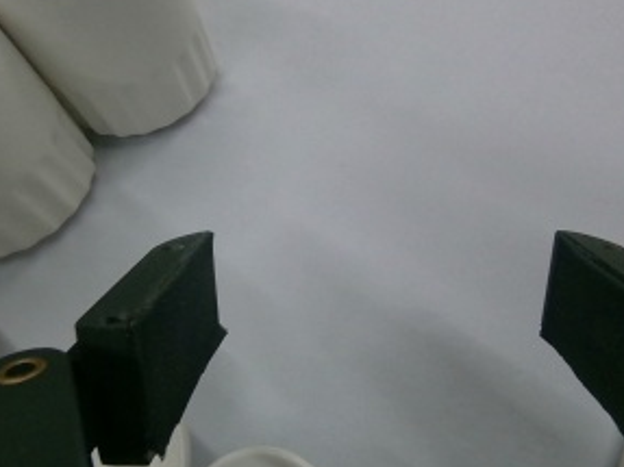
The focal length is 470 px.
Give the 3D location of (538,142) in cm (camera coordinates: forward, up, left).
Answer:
(16.1, 3.2, -7.9)

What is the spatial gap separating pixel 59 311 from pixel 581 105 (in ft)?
0.640

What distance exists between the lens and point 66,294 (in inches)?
6.43

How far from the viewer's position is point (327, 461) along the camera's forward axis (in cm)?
12.4

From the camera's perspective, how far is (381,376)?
5.20 inches

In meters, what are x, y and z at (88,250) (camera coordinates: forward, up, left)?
(0.171, -0.006, 0.078)

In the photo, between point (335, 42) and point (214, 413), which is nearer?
point (214, 413)

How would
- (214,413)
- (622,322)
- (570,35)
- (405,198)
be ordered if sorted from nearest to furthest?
(622,322)
(214,413)
(405,198)
(570,35)

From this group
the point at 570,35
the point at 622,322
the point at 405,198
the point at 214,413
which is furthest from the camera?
the point at 570,35

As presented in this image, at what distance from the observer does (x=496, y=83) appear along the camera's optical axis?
17.7cm

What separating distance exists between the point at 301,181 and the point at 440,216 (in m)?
0.050

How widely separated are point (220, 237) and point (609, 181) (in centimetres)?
13.1

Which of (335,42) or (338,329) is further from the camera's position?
(335,42)

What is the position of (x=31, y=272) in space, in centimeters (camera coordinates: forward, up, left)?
(17.0, -1.4, 9.7)

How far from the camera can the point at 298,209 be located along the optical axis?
0.164 metres

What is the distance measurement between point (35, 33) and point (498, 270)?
15.7 cm

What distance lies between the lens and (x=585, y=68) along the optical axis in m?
0.173

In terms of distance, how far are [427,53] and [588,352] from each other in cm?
14.8

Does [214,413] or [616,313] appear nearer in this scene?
[616,313]

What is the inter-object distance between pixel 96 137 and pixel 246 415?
13.0 centimetres

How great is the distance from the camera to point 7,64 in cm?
14.2

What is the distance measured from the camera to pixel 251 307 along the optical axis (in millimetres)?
149

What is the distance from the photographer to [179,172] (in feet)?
0.595
